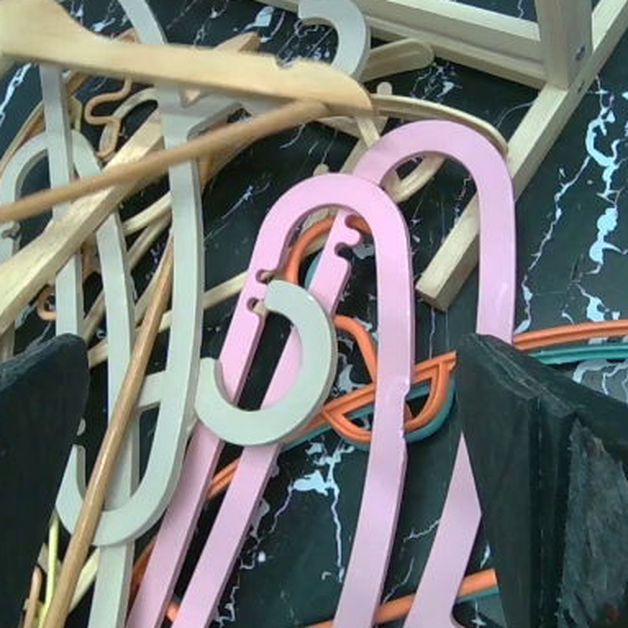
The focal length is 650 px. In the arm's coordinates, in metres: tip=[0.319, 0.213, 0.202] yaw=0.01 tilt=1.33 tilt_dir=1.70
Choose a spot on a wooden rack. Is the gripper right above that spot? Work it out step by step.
Wooden rack: at (555, 54)
Spot straight below the gripper: (447, 452)
Offset right in the image ≈ 0.080 m
Offset up in the image ≈ 0.167 m
Image right, in the arm's axes = (cos(yaw), sin(yaw)) = (cos(0.01), sin(0.01)) = (1.000, 0.010)
Image up, in the arm's axes = (-sin(yaw), cos(yaw)) = (-0.010, 1.000)
Move = offset right × image right + offset up × image up = 0.080 × (1.000, 0.010) + 0.167 × (-0.010, 1.000) = (0.078, 0.168) m
Goal = tip + move = (0.319, 0.213) + (0.078, 0.168) = (0.397, 0.381) m
Distance to move = √(0.078² + 0.168²) = 0.185 m
Lined up (within 0.02 m)? 0.185 ≥ 0.02, so no
